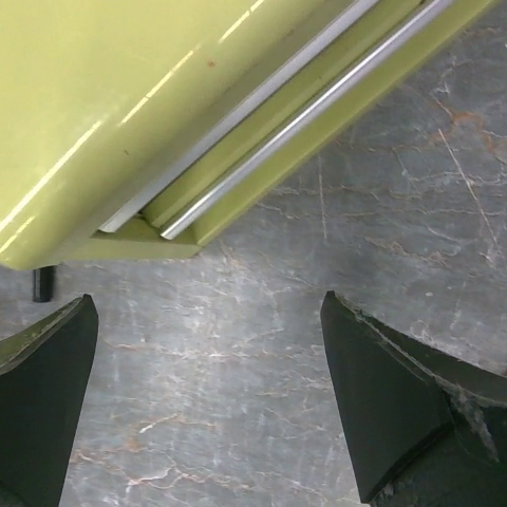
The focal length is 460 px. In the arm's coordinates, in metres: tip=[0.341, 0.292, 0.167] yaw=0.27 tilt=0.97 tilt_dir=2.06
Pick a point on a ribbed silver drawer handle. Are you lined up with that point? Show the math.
Ribbed silver drawer handle: at (407, 36)
Spot straight below the gripper: (282, 291)
Error right in the image ≈ 0.071 m
Error up in the image ≈ 0.121 m
Image right, in the arm's axes = (cos(yaw), sin(yaw)) = (cos(0.27), sin(0.27)) = (0.964, 0.267)
Image up, in the arm's axes = (-sin(yaw), cos(yaw)) = (-0.267, 0.964)
Move = error right · image right + error up · image up = 0.071 · (0.964, 0.267) + 0.121 · (-0.267, 0.964) = (0.036, 0.136) m
Target = tip + move = (0.341, 0.292) + (0.036, 0.136) = (0.377, 0.428) m
Distance to move = √(0.036² + 0.136²) = 0.141 m
Lined up (within 0.02 m)? 0.141 ≥ 0.02, so no
